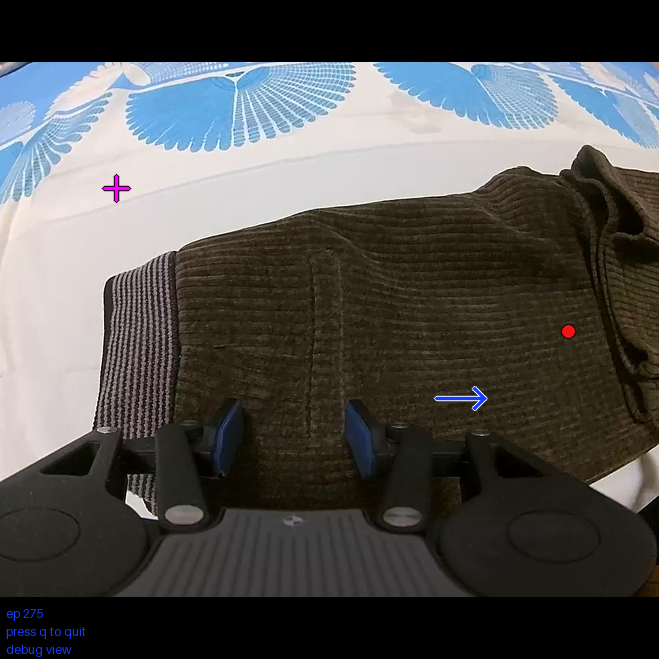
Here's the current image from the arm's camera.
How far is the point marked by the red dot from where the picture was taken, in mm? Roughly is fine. 195 mm
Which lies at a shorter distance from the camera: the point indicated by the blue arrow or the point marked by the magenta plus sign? the point indicated by the blue arrow
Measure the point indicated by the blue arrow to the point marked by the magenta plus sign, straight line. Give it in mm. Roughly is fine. 338 mm
